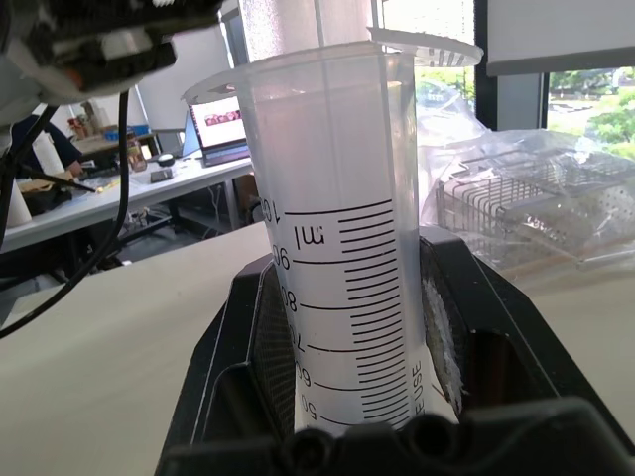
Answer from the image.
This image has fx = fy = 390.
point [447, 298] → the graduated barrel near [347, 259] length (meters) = 0.019
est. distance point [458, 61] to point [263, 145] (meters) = 0.043
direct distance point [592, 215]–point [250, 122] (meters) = 0.345
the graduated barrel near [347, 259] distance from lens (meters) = 0.074
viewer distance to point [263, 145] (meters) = 0.075
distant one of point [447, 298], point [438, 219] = point [438, 219]
